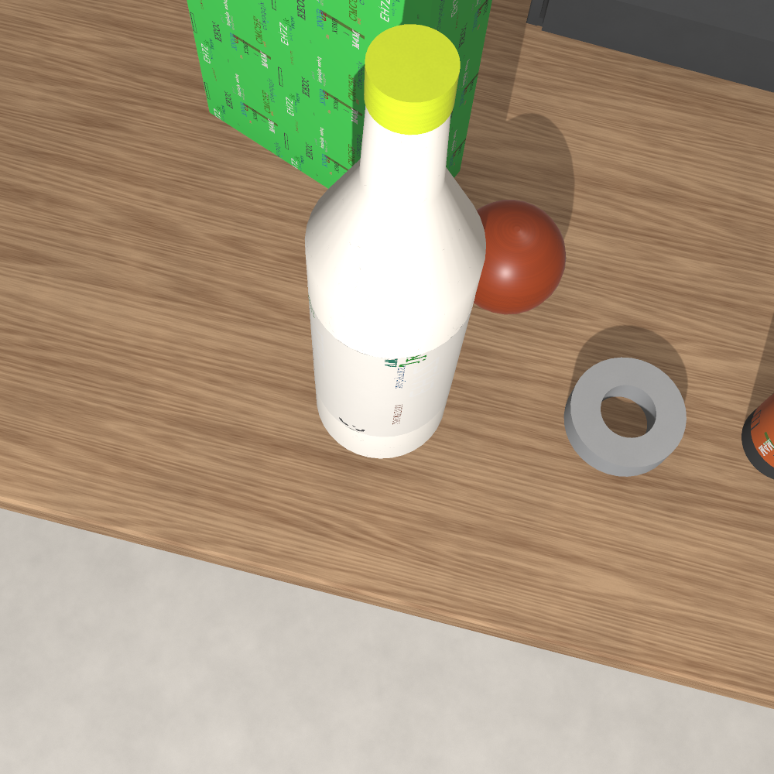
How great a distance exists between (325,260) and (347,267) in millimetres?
13

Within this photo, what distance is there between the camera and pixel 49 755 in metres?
1.170

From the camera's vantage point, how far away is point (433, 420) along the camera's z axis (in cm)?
56.6

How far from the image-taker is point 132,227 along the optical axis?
2.090 feet

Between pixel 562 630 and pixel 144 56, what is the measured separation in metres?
0.453

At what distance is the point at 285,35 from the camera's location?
0.539 metres

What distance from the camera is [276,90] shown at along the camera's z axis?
0.591 metres

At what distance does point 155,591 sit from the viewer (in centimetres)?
124.0

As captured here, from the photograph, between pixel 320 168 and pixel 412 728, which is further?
pixel 412 728

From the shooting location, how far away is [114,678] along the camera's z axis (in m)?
1.203

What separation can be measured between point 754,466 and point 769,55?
264mm

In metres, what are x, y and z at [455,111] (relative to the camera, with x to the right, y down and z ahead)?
(0.038, -0.154, 0.573)

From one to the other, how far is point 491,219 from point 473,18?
0.371 ft

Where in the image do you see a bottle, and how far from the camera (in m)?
(394,256), 0.391 m

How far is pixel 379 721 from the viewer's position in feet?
3.926

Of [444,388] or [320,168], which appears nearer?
[444,388]

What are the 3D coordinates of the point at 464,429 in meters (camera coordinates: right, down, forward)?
(0.045, 0.025, 0.598)

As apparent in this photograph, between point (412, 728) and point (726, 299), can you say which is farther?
point (412, 728)
